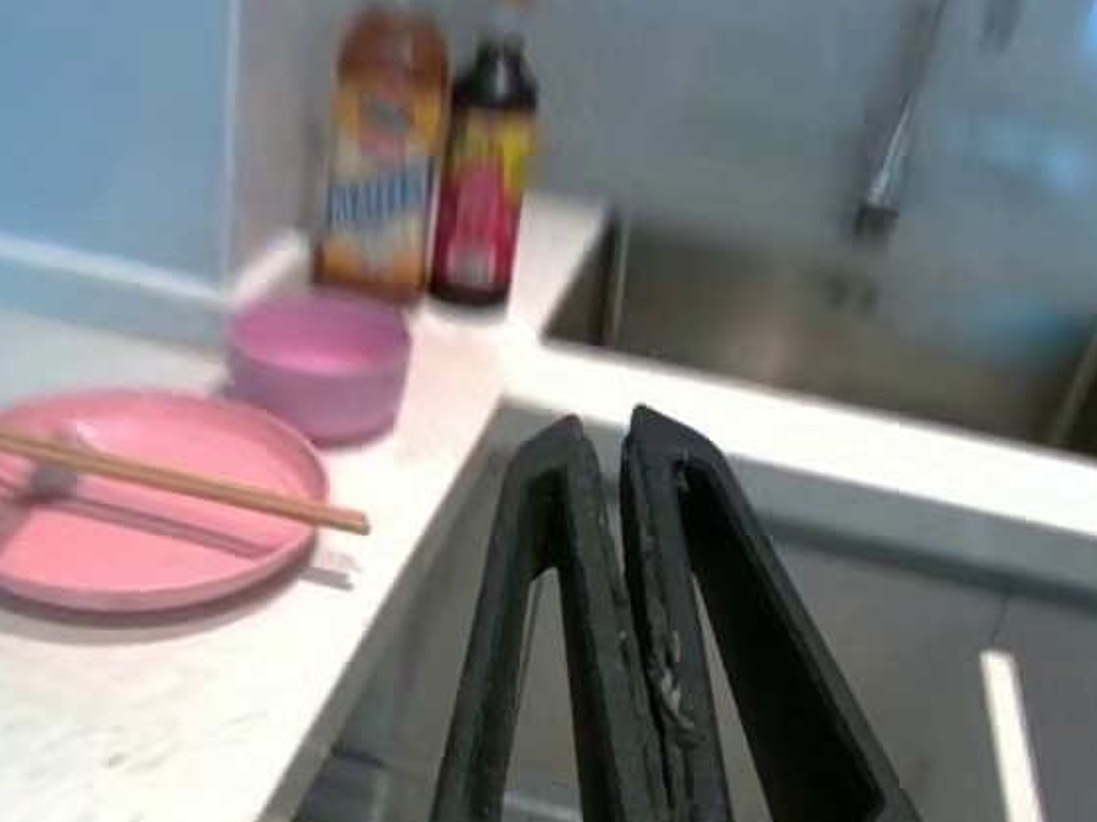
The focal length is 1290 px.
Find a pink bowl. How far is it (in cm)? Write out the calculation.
Location: (287, 356)
Opposite edges: (229, 351), (405, 382)
Size in pixels = sqrt((405 - 229)^2 + (382 - 351)^2) = 179 px
Actual size: about 10.3 cm
Depth = focal length * actual size / size in pixels = 1290 * 10.3 / 179 = 74.2 cm
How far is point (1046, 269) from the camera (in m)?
1.314
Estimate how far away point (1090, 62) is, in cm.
121.7
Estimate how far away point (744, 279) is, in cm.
135.0
